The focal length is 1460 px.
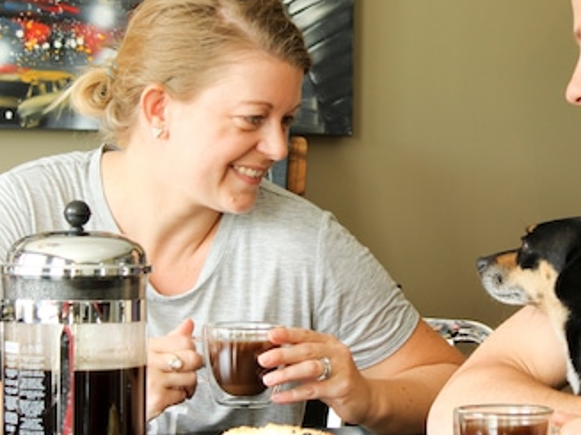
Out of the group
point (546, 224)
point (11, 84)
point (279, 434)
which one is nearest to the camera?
point (279, 434)

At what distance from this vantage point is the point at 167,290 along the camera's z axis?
7.11 feet

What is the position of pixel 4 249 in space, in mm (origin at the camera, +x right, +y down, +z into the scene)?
(-404, 45, 2085)

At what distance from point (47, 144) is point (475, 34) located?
1128mm

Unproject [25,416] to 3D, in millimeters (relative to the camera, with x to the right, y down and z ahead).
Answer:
(-224, 168, 1252)

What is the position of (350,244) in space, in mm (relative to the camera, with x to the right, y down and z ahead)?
(95, 42, 2285)

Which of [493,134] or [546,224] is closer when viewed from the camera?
[546,224]

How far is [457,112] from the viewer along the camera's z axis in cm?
368

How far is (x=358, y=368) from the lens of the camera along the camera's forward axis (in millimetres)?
2073

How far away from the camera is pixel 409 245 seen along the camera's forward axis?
3.65 meters

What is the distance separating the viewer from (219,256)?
2.19 m

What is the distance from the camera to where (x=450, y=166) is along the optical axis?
145 inches

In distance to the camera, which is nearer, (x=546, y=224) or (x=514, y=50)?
(x=546, y=224)

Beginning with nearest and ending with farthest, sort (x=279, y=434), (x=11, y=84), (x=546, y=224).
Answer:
(x=279, y=434) < (x=546, y=224) < (x=11, y=84)

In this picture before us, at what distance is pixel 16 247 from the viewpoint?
1.26m

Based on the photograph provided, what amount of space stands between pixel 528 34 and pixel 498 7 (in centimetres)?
11

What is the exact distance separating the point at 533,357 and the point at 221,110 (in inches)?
23.1

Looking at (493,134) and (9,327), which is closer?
(9,327)

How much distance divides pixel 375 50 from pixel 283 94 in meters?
1.48

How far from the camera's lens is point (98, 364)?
4.09 ft

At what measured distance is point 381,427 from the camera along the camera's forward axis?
74.0 inches

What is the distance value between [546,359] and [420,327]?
1.28 ft

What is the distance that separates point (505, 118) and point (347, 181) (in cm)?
47
